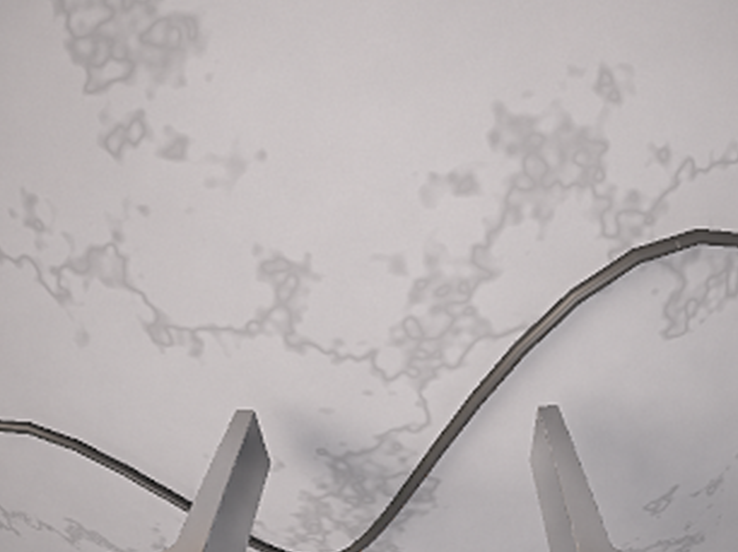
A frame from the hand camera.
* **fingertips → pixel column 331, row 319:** 41 millimeters
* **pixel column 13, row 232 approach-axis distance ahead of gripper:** 7 millimeters
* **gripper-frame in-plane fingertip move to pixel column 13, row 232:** left by 118 millimeters, then up by 66 millimeters
